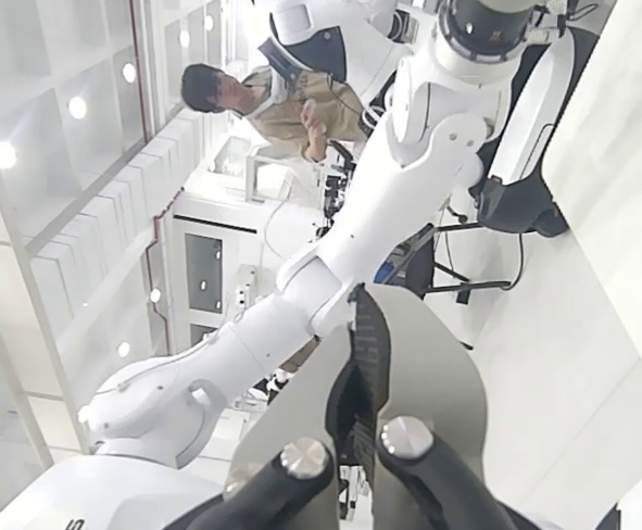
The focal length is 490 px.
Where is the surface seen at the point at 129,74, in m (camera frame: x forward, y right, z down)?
(5.350, -1.813, -1.816)

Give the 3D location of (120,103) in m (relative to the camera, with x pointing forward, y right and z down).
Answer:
(5.290, -1.898, -1.516)

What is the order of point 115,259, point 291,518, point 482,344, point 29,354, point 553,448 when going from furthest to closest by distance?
1. point 115,259
2. point 29,354
3. point 482,344
4. point 553,448
5. point 291,518

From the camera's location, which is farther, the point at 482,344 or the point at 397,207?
the point at 482,344

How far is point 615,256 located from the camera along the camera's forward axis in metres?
0.406

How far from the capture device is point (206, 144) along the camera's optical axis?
599.6cm

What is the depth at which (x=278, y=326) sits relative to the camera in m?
0.629

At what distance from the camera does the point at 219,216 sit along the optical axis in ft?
18.565

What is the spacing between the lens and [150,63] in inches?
211.75

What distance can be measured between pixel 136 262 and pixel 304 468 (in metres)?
5.638

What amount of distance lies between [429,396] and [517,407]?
223.9 centimetres

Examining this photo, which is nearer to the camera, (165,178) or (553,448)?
(553,448)

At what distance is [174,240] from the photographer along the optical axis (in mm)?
5707

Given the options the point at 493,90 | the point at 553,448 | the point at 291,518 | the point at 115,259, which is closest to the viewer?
the point at 291,518

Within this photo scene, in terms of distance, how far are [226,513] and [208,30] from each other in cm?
651.4

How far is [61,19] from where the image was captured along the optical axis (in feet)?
14.841

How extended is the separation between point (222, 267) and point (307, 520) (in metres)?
5.691

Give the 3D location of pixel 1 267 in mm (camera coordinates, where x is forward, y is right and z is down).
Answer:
(4075, -2363, 71)

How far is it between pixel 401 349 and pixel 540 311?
2.099 metres

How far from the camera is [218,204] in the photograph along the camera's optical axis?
5.684 m

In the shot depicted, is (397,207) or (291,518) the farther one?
(397,207)

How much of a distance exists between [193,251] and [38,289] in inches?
66.51

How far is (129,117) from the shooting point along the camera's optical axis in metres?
5.463
